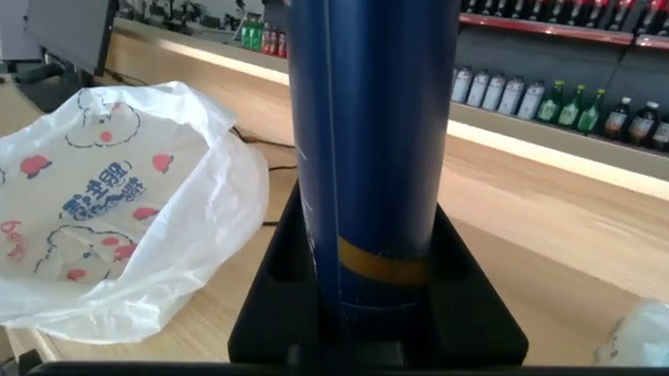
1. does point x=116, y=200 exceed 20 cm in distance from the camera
yes
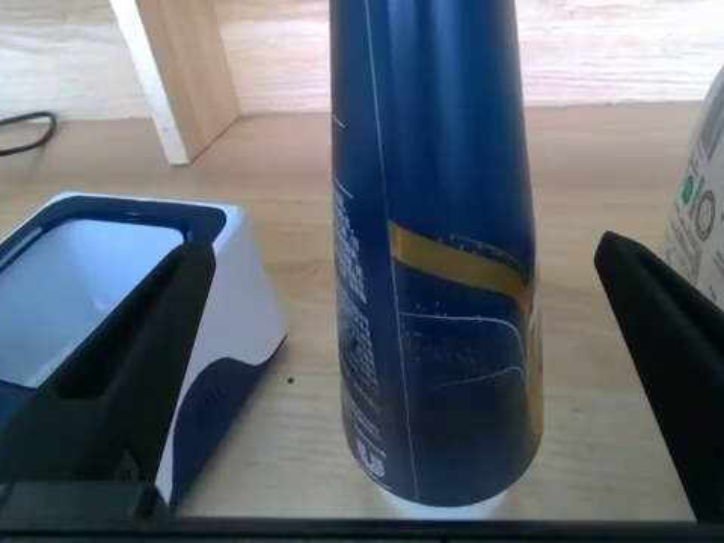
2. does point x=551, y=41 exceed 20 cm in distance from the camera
yes
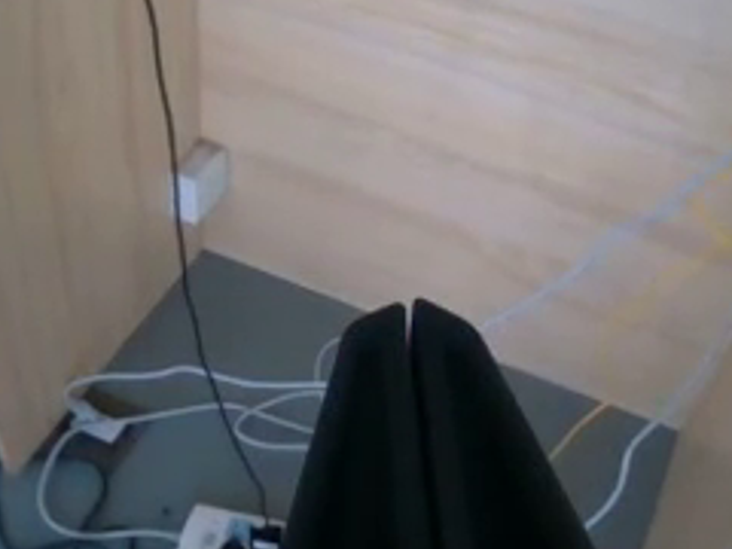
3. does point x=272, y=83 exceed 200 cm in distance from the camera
no
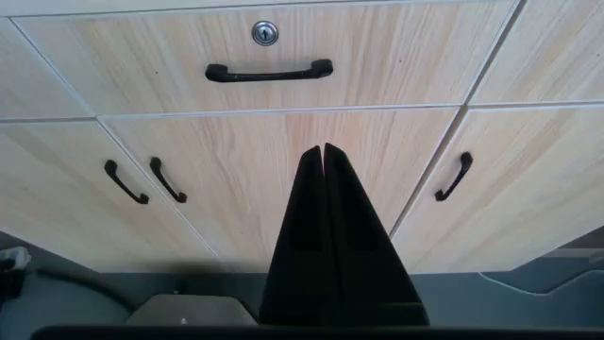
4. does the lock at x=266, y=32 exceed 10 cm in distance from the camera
yes
